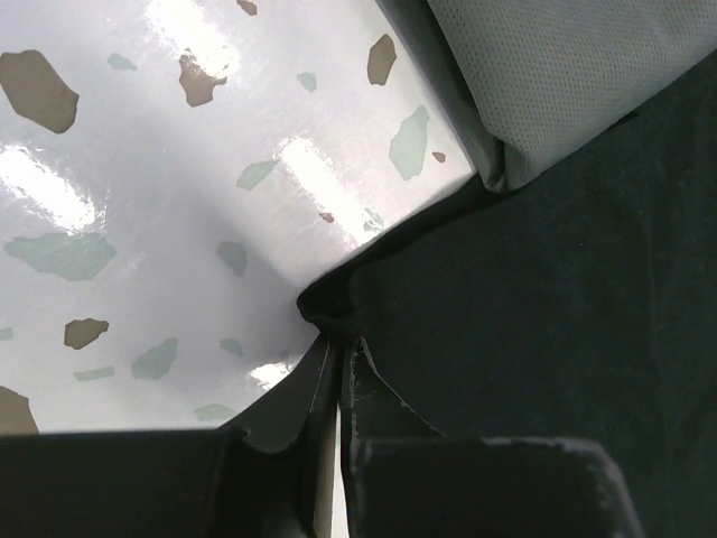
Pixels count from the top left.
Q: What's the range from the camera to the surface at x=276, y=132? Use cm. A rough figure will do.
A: 13
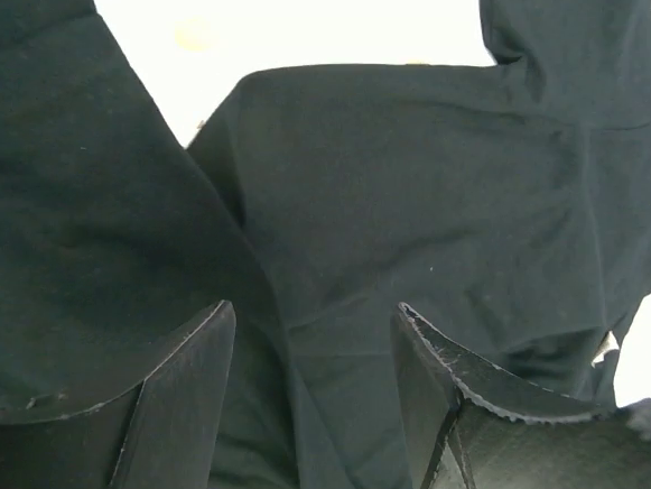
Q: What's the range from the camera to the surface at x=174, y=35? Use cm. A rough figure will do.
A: 17
